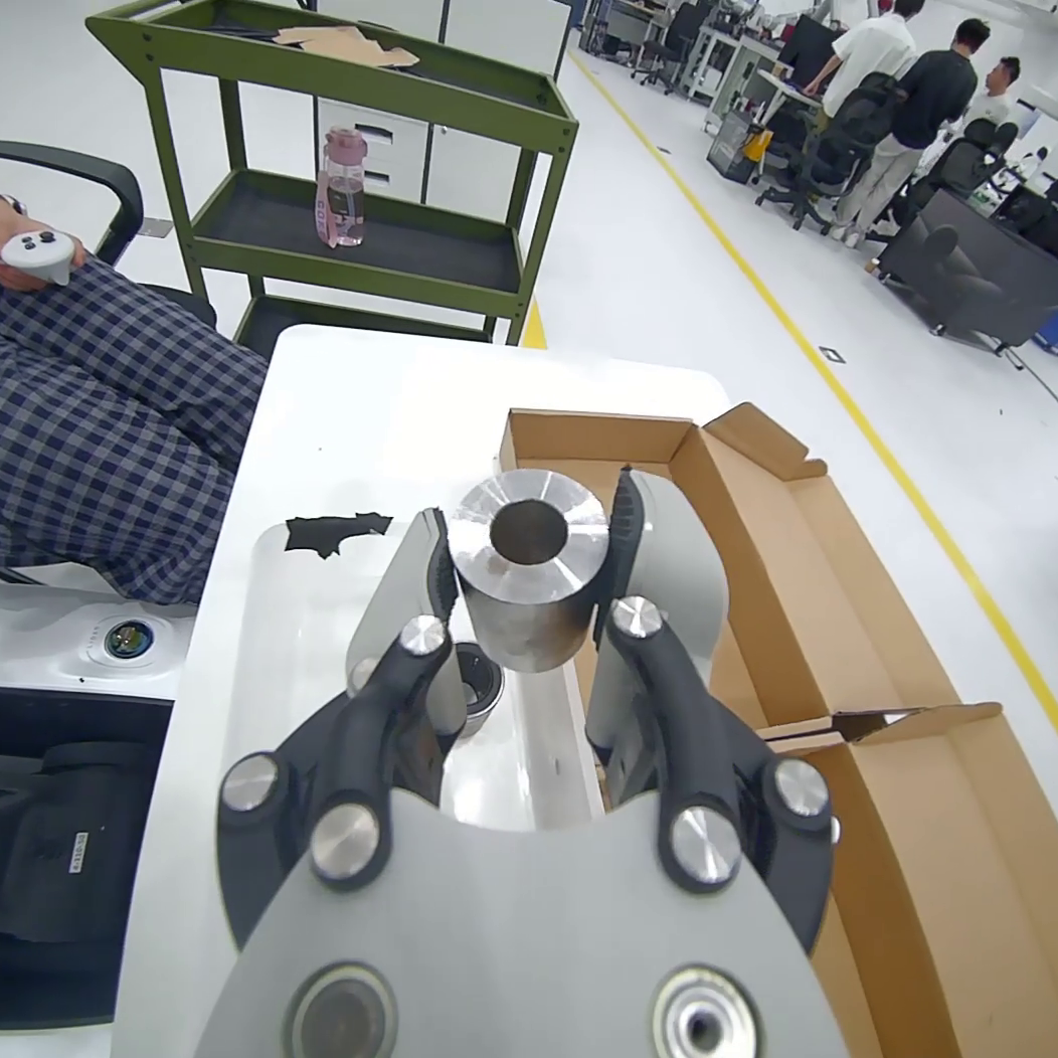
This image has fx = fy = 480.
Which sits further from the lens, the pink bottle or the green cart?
The pink bottle.
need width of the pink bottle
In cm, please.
~9.3 cm.
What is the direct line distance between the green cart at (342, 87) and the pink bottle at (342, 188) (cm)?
~31.7 cm.
